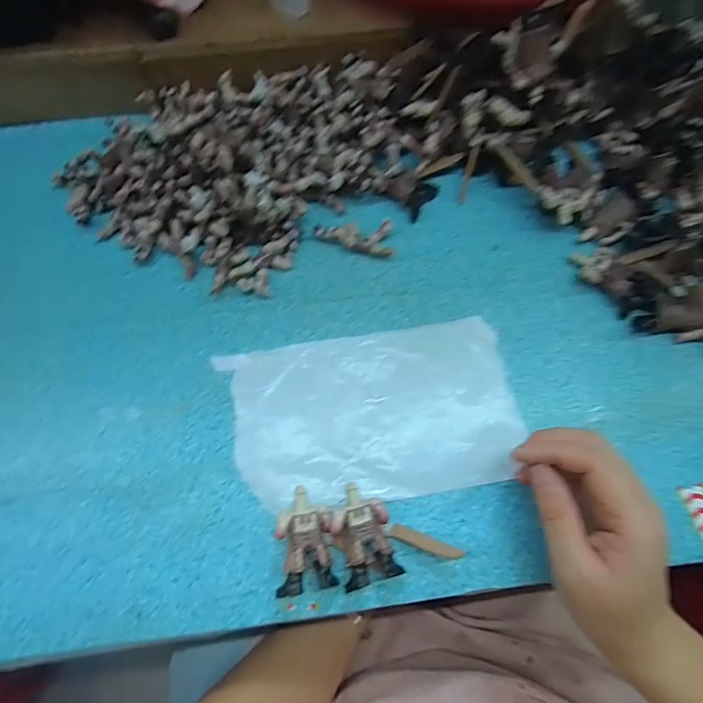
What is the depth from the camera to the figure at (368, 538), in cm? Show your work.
Edges: (352, 483), (384, 578)
Actual size parallel to the image plane ~ 6.3 cm
Apparent size = sqrt((384 - 352)**2 + (578 - 483)**2) = 100 px
Focal length ~ 430 px
Depth = focal length * actual size / apparent size = 430 * 6.3 / 100 = 27.1 cm
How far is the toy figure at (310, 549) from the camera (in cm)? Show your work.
Edges: (298, 486), (322, 588)
Actual size parallel to the image plane ~ 6.5 cm
Apparent size = sqrt((322 - 298)**2 + (588 - 486)**2) = 105 px
Depth = focal length * actual size / apparent size = 430 * 6.5 / 105 = 26.6 cm
